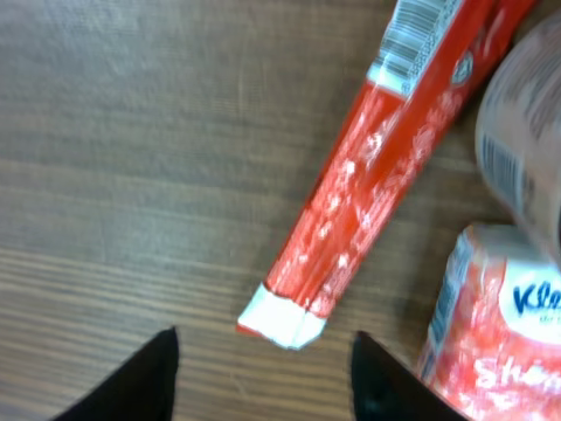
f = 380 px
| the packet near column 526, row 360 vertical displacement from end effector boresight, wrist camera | 0.019 m down |
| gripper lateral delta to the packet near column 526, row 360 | 0.081 m to the right |
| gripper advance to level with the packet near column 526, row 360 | 0.014 m |
